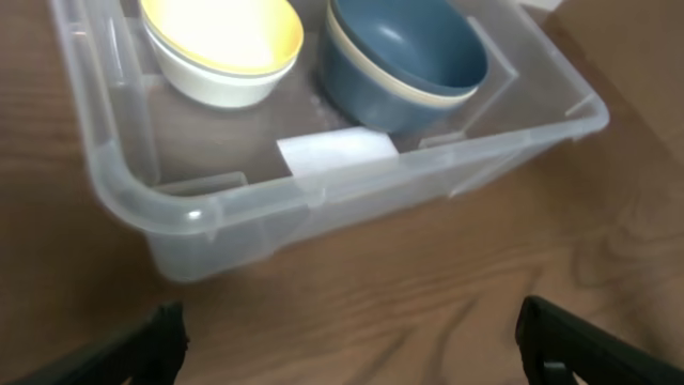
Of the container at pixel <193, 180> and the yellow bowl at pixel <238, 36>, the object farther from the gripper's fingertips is the yellow bowl.
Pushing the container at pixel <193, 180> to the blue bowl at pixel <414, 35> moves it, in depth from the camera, farther
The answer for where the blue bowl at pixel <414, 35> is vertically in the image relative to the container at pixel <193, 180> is up.
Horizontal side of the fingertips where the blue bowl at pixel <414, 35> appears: right
